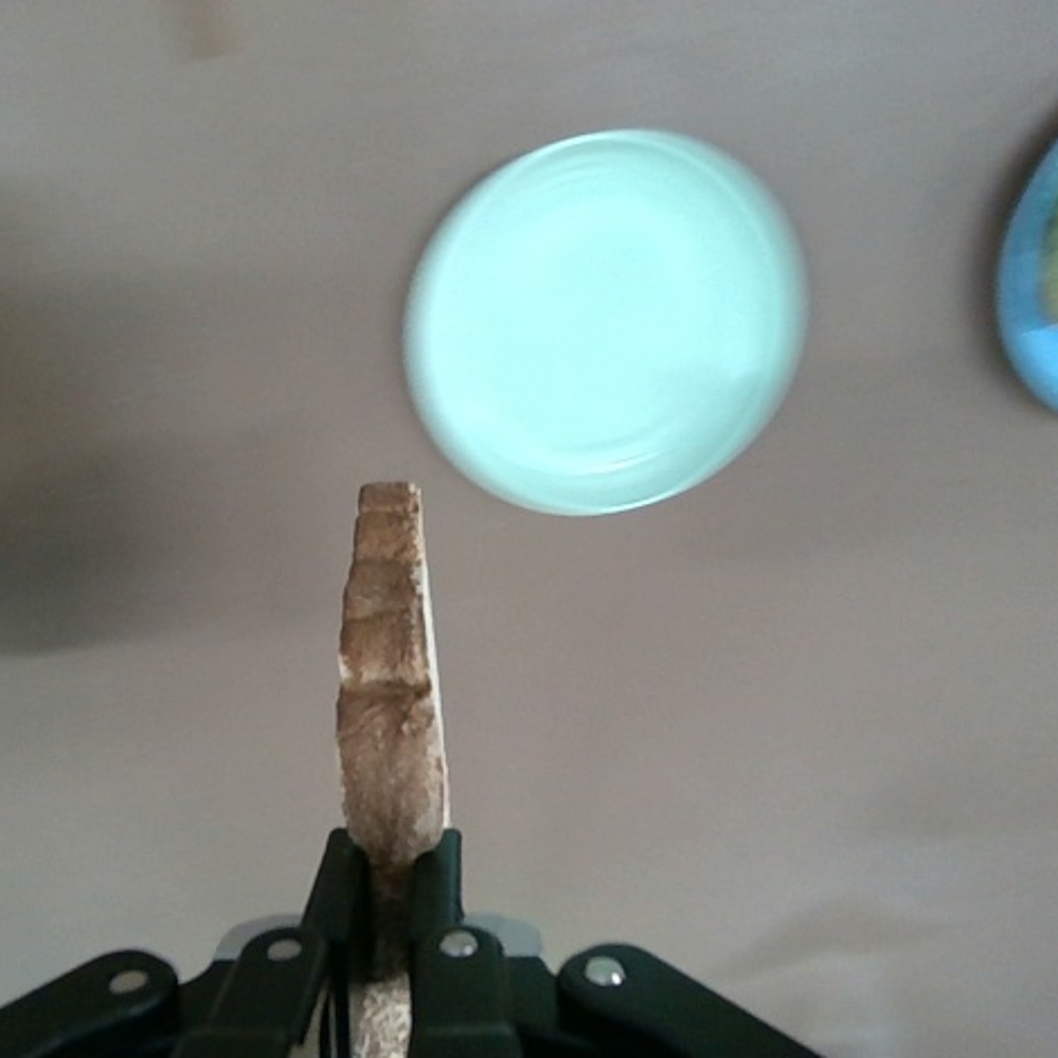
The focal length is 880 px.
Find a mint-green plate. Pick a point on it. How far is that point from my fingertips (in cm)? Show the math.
Where the fingertips would meet: pixel (395, 879), depth ~ 16.4 cm
Mint-green plate: pixel (606, 327), depth ~ 47.6 cm
Ahead = object depth - fingertip depth = 47.6 - 16.4 = 31.2 cm
Right of the fingertips ~ 9.5 cm
Down from the fingertips ~ -18.4 cm
Distance = sqrt(ahead**2 + right**2 + down**2) = sqrt(31.2**2 + 9.5**2 + (-18.4)**2) = 37.4 cm
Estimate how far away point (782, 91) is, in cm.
43.4
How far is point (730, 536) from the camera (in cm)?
54.5
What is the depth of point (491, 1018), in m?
0.095
